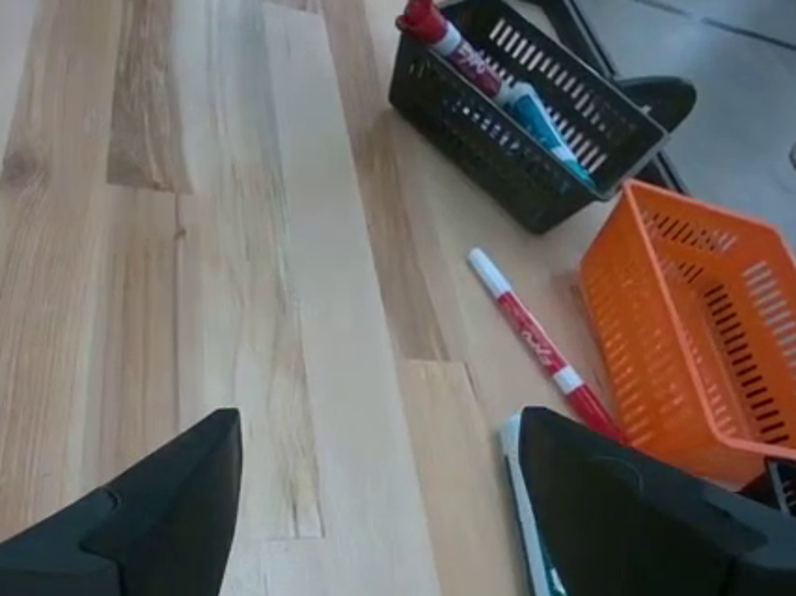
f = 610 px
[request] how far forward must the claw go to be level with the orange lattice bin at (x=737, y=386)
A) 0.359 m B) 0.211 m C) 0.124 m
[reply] B
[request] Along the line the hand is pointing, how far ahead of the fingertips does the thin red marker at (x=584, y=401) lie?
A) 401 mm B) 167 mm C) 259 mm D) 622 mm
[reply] B
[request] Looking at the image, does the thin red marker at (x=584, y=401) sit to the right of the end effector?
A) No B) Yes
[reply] B
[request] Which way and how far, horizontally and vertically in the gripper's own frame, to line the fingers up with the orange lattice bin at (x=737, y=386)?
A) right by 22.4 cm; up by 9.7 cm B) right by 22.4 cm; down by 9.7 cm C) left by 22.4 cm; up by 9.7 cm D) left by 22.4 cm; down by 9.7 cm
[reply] B
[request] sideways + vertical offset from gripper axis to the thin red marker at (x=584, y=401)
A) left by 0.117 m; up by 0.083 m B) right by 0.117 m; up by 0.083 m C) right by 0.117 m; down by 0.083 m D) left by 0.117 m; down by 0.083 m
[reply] C
